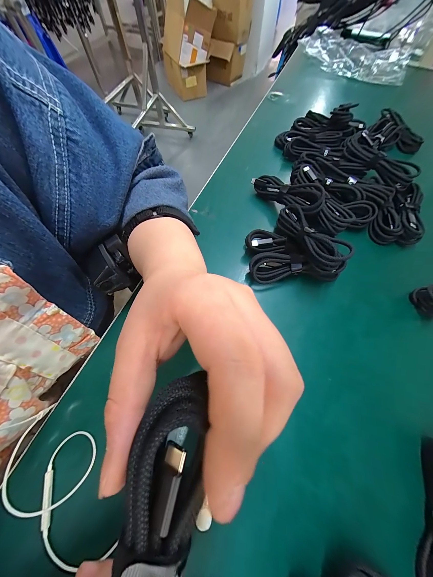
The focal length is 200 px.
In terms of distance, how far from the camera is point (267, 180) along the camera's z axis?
0.296 meters

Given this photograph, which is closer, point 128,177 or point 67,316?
point 67,316

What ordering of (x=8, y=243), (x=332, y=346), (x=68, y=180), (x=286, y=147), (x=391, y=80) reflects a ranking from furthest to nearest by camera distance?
1. (x=391, y=80)
2. (x=286, y=147)
3. (x=332, y=346)
4. (x=68, y=180)
5. (x=8, y=243)

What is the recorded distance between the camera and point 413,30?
0.654 meters

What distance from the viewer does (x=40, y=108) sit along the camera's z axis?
136 mm

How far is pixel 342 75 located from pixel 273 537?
0.883 meters

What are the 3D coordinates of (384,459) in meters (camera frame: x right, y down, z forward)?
(0.151, 0.154, 0.181)

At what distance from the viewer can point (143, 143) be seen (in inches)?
8.37

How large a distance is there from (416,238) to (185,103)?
2.571 metres

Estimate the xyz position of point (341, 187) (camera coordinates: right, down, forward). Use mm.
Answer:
(181, -146, 290)

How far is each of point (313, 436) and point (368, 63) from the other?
89.6 centimetres

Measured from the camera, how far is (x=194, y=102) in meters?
2.019

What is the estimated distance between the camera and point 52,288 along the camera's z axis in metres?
0.166

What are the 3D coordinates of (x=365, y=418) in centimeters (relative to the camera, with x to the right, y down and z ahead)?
(14.4, 12.6, 19.4)

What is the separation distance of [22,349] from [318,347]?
0.268 meters

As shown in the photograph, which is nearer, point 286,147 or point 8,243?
point 8,243

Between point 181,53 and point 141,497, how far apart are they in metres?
2.596

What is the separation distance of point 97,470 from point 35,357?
115mm

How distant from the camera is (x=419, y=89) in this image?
24.81 inches

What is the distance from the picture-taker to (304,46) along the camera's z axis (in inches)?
21.30

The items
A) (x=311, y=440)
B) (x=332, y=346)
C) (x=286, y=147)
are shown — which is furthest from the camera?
(x=286, y=147)

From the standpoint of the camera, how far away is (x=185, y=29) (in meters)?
1.539

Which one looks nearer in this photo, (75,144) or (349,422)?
(75,144)
